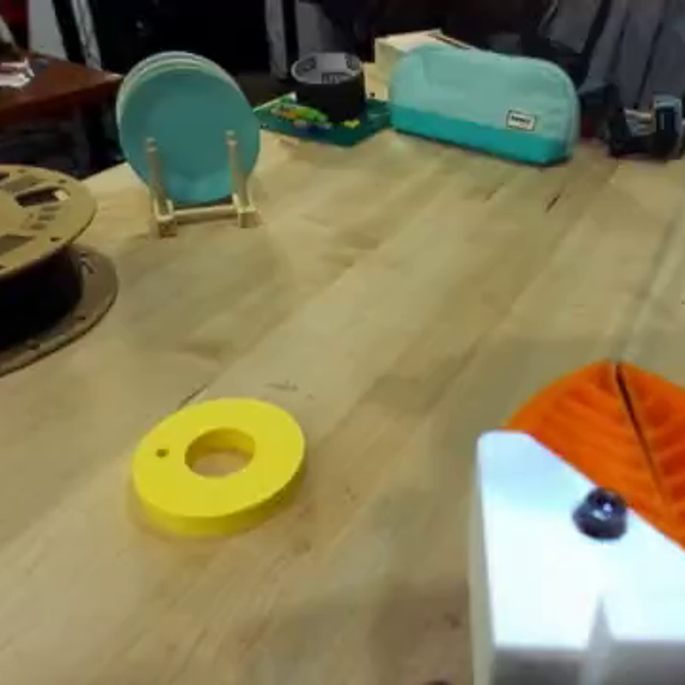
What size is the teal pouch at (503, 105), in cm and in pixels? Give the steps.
True size ≈ 22.1 cm
Opposite edges: (391, 87), (577, 118)
Size in pixels = sqrt((577 - 391)^2 + (118 - 87)^2) = 189 px
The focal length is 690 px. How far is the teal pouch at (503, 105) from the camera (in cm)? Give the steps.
Depth = focal length * true size / size in pixels = 690 * 22.1 / 189 = 80.7 cm
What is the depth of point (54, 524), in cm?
34.7
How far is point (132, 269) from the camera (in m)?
0.548
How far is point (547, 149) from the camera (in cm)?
74.4
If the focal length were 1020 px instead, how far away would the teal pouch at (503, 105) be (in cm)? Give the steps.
Depth = focal length * true size / size in pixels = 1020 * 22.1 / 189 = 119.3 cm
